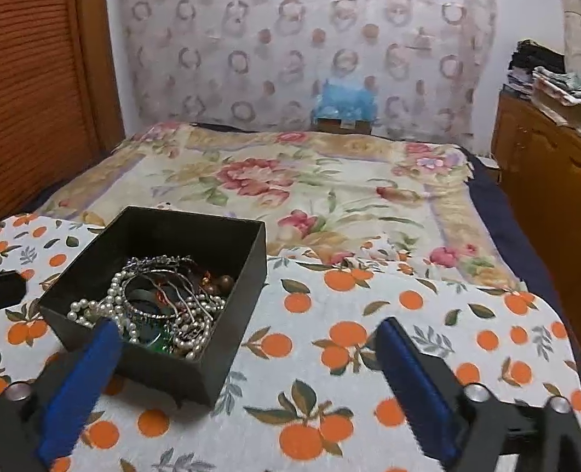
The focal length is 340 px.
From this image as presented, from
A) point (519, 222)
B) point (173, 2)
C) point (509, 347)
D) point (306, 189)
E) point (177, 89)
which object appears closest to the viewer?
point (509, 347)

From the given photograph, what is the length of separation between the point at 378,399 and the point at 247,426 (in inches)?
3.35

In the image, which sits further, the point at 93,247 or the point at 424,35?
the point at 424,35

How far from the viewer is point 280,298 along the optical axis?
0.878 feet

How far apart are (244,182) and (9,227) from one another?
764 mm

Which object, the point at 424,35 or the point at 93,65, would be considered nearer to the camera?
the point at 93,65

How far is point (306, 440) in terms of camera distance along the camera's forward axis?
17.5cm

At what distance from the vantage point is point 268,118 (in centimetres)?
202.7

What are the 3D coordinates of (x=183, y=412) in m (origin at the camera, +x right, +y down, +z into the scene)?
(-0.064, 0.113, 0.185)

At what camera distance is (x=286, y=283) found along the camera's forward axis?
0.28 metres

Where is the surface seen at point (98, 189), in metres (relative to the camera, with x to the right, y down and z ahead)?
(-0.584, -0.144, 0.906)

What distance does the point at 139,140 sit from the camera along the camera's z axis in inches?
49.64

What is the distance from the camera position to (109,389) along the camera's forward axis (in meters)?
0.19

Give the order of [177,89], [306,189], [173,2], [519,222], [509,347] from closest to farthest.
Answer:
[509,347]
[306,189]
[519,222]
[173,2]
[177,89]

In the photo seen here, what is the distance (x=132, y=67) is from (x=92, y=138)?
41.76 inches

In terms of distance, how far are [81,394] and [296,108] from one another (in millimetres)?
2076

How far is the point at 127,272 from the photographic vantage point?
0.26m

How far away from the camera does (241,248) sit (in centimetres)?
26.3

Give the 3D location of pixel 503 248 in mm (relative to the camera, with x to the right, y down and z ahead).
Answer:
(580, 36, 781)

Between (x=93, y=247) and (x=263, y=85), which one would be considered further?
(x=263, y=85)

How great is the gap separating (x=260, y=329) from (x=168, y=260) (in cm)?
9.9

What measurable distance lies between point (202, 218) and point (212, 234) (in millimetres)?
15

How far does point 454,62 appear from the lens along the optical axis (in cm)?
160.5
